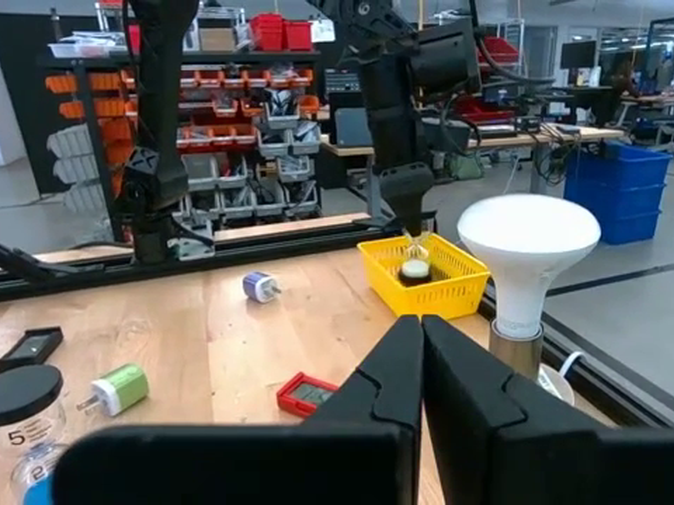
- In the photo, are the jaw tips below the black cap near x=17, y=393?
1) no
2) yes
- 1
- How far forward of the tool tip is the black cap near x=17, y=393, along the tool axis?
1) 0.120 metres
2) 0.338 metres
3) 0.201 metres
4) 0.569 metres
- 1
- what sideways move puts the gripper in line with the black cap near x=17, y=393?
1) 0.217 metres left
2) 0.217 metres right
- 1
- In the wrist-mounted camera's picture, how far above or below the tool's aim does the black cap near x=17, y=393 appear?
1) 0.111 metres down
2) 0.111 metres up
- 1
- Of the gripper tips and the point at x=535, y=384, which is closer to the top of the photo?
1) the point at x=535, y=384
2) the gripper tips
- 2
